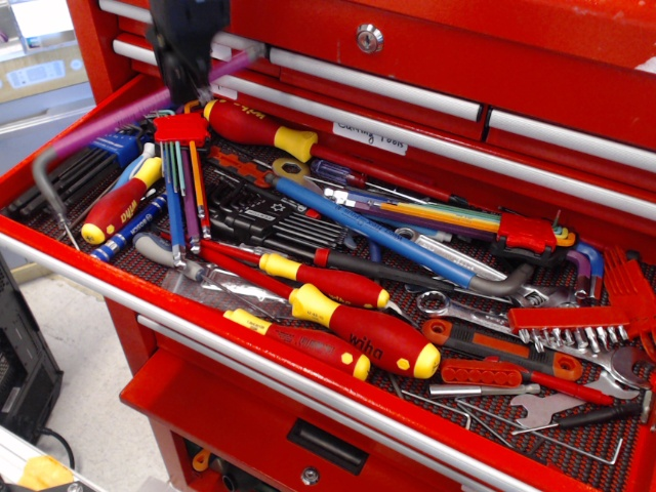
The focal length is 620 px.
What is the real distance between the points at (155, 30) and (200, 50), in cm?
5.2
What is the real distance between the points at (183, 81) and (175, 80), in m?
0.006
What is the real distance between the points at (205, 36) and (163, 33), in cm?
2.9
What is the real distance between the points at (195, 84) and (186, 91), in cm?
3.4
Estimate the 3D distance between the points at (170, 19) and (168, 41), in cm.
1.9
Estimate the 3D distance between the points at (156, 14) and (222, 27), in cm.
4.6
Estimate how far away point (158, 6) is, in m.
0.42
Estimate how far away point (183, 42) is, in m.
0.43
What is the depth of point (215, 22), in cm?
43.0
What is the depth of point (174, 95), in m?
0.46
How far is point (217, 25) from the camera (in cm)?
43.3
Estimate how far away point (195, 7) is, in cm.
41.2
